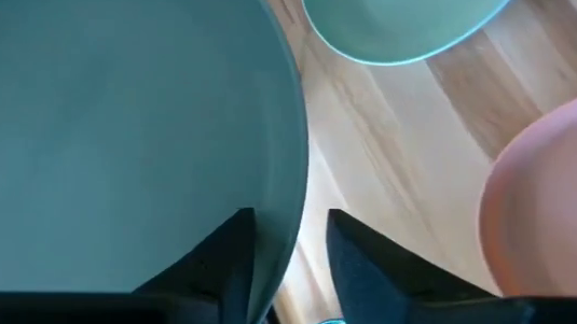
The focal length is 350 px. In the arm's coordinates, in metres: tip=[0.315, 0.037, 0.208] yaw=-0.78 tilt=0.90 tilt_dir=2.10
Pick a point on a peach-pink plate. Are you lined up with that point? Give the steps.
Peach-pink plate: pixel (543, 209)
Where the gripper would land if it went straight down: (295, 225)
Offset right in the picture ≈ 0.018 m
Offset up in the picture ≈ -0.031 m, ignoring height (the point only appears above the landing spot because of the viewpoint)
Picture right, in the arm's axes = (cos(yaw), sin(yaw)) = (cos(-0.78), sin(-0.78)) = (0.711, -0.703)
Picture up, in the arm's axes = (-sin(yaw), cos(yaw)) = (0.703, 0.711)
Move = offset right × picture right + offset up × picture up = 0.018 × (0.711, -0.703) + (-0.031) × (0.703, 0.711) = (-0.009, -0.035) m
New position = tip + move = (0.315, 0.037) + (-0.009, -0.035) = (0.306, 0.002) m
Length of the move = √((-0.009)² + (-0.035)²) = 0.036 m
Lined up (within 0.02 m)? 0.036 ≥ 0.02, so no
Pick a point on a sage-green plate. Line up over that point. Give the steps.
Sage-green plate: pixel (111, 122)
Where the gripper would land if it went straight down: (295, 225)
Offset right in the picture ≈ -0.063 m
Offset up in the picture ≈ 0.032 m
Picture right, in the arm's axes = (cos(yaw), sin(yaw)) = (cos(-0.78), sin(-0.78)) = (0.711, -0.703)
Picture up, in the arm's axes = (-sin(yaw), cos(yaw)) = (0.703, 0.711)
Move = offset right × picture right + offset up × picture up = -0.063 × (0.711, -0.703) + 0.032 × (0.703, 0.711) = (-0.022, 0.067) m
New position = tip + move = (0.315, 0.037) + (-0.022, 0.067) = (0.293, 0.104) m
Length of the move = √((-0.022)² + 0.067²) = 0.071 m
Lined up before the move (within 0.02 m)? 0.071 ≥ 0.02, so no
